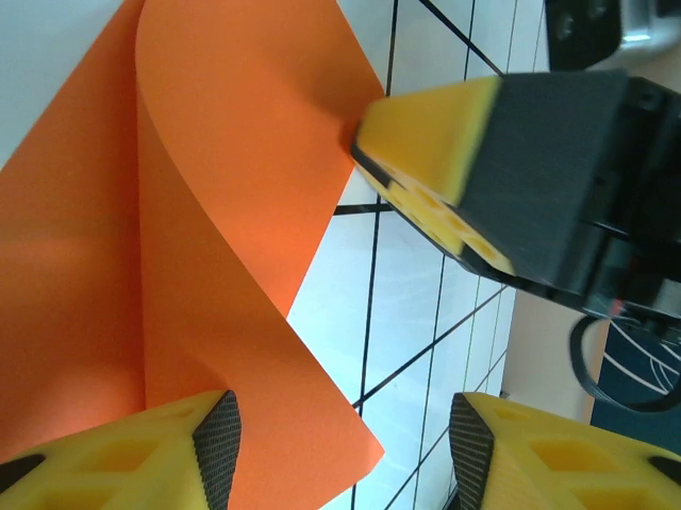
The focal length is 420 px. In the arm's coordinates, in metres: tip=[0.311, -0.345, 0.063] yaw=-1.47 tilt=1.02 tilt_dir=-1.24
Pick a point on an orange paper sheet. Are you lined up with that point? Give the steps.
Orange paper sheet: pixel (164, 278)
Spot straight below the gripper: (298, 392)
Error right in the image: about -0.012 m
Error up in the image: about 0.027 m
Image right, in the arm's axes = (cos(yaw), sin(yaw)) = (cos(-1.47), sin(-1.47)) = (0.101, -0.995)
Image up, in the arm's axes = (-sin(yaw), cos(yaw)) = (0.995, 0.101)
Move = error right * image right + error up * image up = -0.012 * (0.101, -0.995) + 0.027 * (0.995, 0.101) = (0.026, 0.015) m
New position = tip + move = (0.311, -0.345) + (0.026, 0.015) = (0.337, -0.330) m
Distance to move = sqrt(0.026^2 + 0.015^2) = 0.030 m
Lined up (within 0.02 m)? 0.030 >= 0.02, so no
